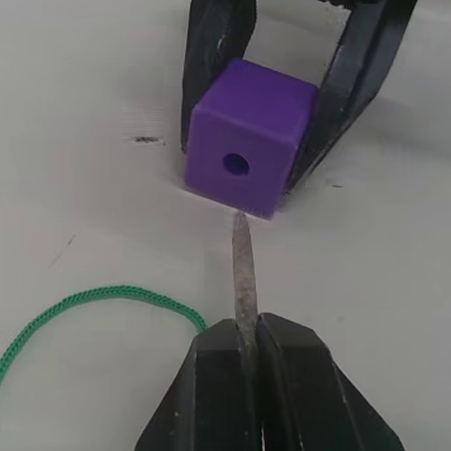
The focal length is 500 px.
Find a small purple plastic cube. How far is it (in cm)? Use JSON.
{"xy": [251, 136], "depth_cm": 14.3}
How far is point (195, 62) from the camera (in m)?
0.15
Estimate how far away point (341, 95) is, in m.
0.14
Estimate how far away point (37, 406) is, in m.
0.12
